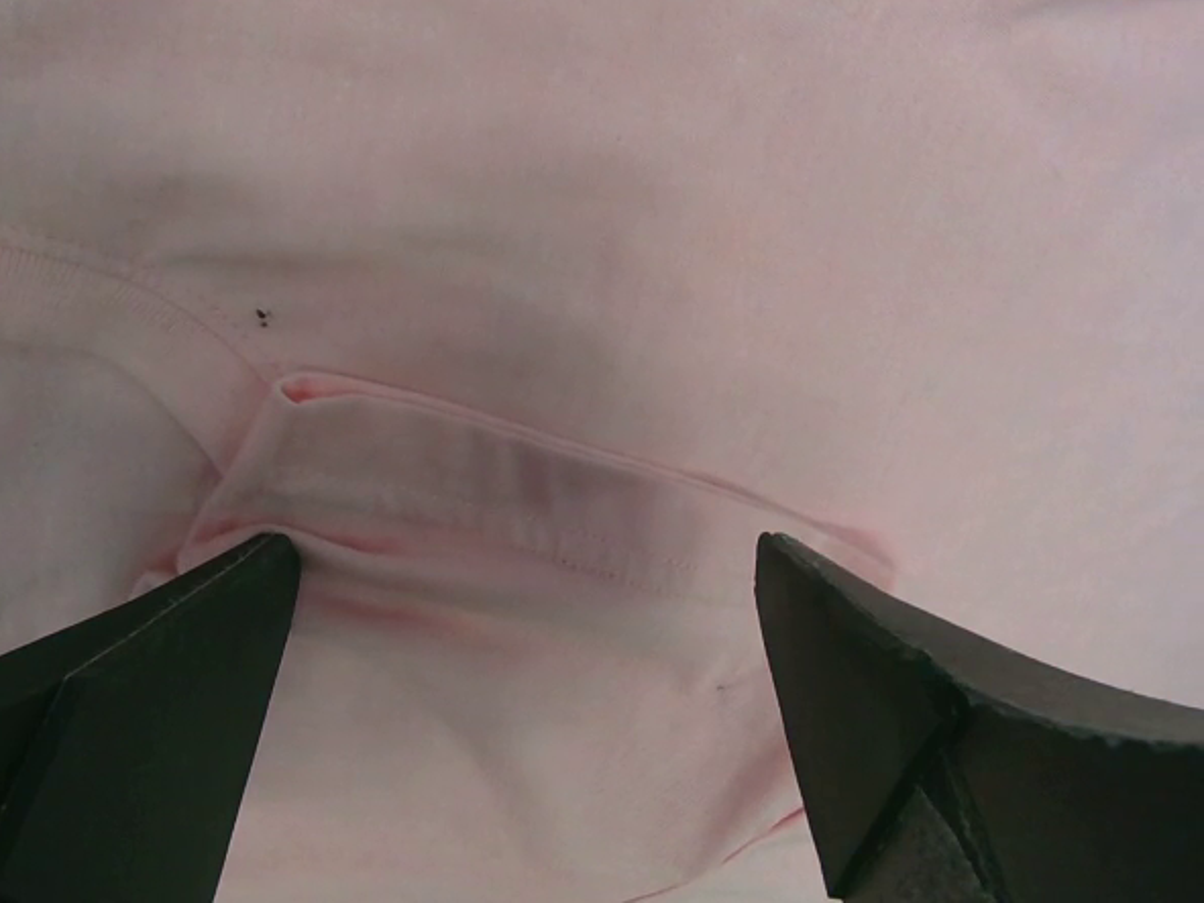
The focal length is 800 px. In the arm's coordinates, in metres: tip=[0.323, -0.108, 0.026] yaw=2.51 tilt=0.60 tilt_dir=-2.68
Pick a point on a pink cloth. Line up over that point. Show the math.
Pink cloth: at (522, 266)
Spot straight below the gripper: (498, 511)
Error right in the image ~ 0.005 m
Error up in the image ~ 0.051 m
Image right, in the arm's axes = (cos(yaw), sin(yaw)) = (cos(2.51), sin(2.51)) = (-0.807, 0.590)
Image up, in the arm's axes = (-sin(yaw), cos(yaw)) = (-0.590, -0.807)
Move = error right * image right + error up * image up = 0.005 * (-0.807, 0.590) + 0.051 * (-0.590, -0.807) = (-0.034, -0.038) m
New position = tip + move = (0.323, -0.108) + (-0.034, -0.038) = (0.289, -0.146) m
Distance to move = sqrt((-0.034)**2 + (-0.038)**2) = 0.051 m
Lined up before moving (within 0.02 m)? 0.051 >= 0.02, so no
